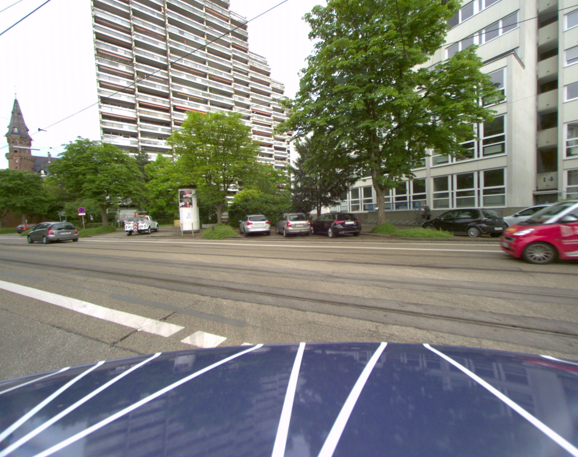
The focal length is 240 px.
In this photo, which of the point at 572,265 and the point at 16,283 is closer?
the point at 572,265

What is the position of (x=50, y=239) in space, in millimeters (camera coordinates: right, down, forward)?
(-16274, 699, 17650)

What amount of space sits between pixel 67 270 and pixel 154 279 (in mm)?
4226

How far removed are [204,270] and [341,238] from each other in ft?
28.4

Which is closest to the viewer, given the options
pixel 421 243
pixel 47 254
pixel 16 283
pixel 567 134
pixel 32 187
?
pixel 16 283

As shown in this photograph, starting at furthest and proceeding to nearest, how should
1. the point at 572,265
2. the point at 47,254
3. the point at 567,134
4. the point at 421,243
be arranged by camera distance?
the point at 567,134 > the point at 47,254 > the point at 421,243 > the point at 572,265

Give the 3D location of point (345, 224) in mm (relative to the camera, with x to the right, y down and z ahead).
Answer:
(3093, -252, 12703)

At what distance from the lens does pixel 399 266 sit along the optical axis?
21.0ft

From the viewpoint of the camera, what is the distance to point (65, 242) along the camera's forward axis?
20324 millimetres

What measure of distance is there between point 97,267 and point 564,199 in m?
30.6

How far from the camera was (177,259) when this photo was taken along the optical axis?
9.13 m

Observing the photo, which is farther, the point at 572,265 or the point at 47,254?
the point at 47,254

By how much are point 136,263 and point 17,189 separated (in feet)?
163

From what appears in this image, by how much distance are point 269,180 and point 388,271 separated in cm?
4407

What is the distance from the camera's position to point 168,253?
11.2 metres

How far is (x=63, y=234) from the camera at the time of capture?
1827 cm

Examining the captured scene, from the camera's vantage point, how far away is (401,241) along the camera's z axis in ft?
36.8

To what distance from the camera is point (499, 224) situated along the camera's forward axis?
1007 cm

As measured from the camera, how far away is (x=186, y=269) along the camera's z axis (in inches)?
293

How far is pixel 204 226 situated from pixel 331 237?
18.6m

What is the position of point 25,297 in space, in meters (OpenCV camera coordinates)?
(-5.65, 1.48, 5.60)

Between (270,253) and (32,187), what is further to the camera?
(32,187)

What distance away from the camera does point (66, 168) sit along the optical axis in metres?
26.2
